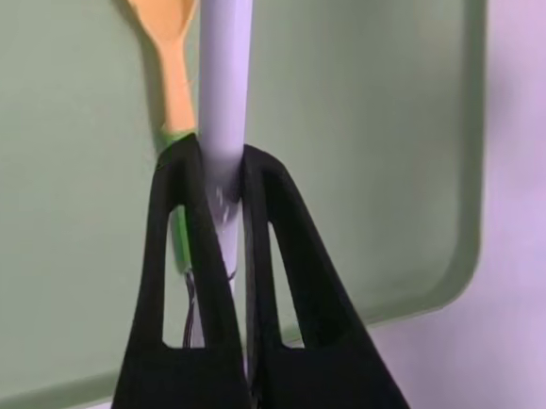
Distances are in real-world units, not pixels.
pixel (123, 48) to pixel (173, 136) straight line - 46mm.
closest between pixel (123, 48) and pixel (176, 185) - Pixel (176, 185).
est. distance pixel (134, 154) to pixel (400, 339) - 208mm.
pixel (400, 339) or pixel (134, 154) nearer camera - Pixel (134, 154).
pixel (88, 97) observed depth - 260mm.
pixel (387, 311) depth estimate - 379mm.
